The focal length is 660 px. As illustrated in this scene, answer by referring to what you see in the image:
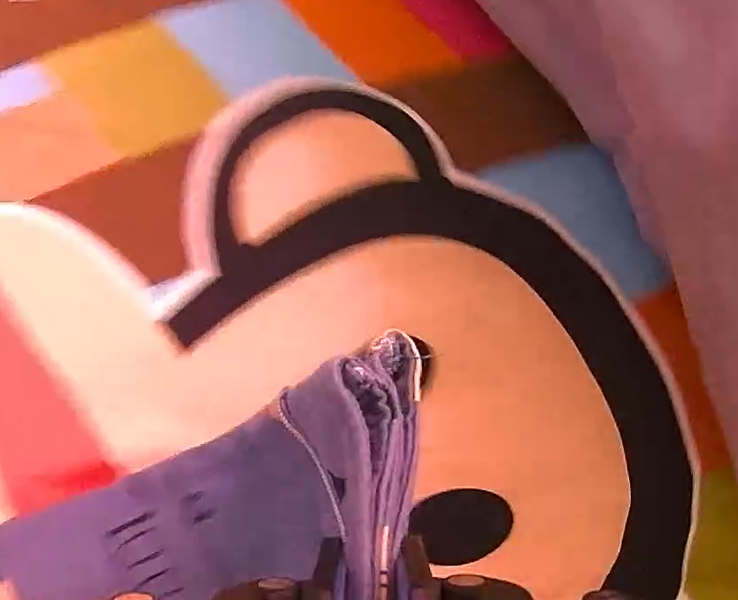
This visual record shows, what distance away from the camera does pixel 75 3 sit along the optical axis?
1.047 feet

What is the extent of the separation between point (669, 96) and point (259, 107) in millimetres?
188

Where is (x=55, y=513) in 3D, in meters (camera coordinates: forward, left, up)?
(0.230, 0.125, -0.081)

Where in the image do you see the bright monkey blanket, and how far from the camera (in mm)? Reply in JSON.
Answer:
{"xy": [150, 73], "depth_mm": 308}

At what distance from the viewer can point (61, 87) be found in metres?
0.299

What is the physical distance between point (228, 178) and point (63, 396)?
0.396 feet

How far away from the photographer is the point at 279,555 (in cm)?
23.8

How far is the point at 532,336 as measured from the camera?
0.940 ft

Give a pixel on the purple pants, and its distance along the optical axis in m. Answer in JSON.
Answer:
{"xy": [97, 534], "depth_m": 0.230}

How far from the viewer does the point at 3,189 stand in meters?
0.276

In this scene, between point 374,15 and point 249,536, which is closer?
point 249,536

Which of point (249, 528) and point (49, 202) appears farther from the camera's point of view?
point (49, 202)

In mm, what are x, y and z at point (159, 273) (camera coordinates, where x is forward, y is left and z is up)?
(273, 89, 13)

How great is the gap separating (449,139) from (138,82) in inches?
6.16

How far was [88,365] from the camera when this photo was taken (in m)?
0.255

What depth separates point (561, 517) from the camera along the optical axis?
0.260 m

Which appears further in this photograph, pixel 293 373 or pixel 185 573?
pixel 293 373

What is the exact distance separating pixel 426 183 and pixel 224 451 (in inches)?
5.98

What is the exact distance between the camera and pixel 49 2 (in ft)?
1.043
